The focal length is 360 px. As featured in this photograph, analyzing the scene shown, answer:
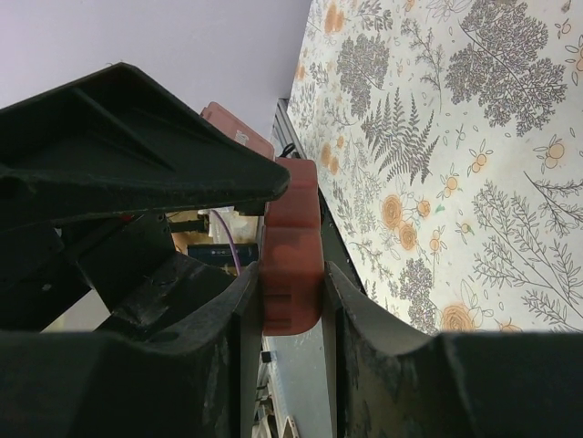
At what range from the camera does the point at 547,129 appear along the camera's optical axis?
238 millimetres

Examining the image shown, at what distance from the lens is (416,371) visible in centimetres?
3.9

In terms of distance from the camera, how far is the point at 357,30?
19.29 inches

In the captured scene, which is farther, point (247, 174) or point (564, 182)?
point (564, 182)

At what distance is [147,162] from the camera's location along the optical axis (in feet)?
0.394

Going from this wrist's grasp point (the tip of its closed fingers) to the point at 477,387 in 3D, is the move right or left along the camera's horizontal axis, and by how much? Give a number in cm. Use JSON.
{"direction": "right", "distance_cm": 1.8}

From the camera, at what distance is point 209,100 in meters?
0.833

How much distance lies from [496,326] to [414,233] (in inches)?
4.86

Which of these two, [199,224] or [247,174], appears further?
[199,224]

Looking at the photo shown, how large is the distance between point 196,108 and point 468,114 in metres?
0.683

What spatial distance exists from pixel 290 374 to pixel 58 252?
0.701m

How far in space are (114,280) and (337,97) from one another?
46.4cm

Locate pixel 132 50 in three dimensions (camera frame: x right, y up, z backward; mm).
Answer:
(-332, 351, -721)

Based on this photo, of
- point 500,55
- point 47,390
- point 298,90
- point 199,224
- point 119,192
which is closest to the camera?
point 47,390

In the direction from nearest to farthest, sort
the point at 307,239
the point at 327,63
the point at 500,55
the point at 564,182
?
the point at 307,239, the point at 564,182, the point at 500,55, the point at 327,63

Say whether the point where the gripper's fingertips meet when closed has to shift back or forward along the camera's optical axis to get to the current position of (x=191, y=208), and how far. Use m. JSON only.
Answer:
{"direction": "back", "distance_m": 0.032}

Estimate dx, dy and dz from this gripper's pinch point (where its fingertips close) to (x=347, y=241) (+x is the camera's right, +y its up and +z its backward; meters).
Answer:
(0.077, -0.007, -0.367)

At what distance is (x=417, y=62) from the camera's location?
36.8cm

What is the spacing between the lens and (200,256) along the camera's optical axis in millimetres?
996

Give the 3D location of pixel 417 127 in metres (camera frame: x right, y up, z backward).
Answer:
(0.127, 0.099, -0.368)

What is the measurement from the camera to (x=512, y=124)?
262 mm

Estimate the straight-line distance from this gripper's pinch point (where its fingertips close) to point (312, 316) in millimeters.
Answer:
27

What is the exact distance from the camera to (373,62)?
0.450m

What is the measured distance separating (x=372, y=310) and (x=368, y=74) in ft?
1.431

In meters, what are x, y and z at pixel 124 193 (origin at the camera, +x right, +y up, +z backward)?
(-0.052, 0.009, -0.108)

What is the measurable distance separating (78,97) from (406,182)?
0.329 metres

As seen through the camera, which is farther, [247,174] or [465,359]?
[247,174]
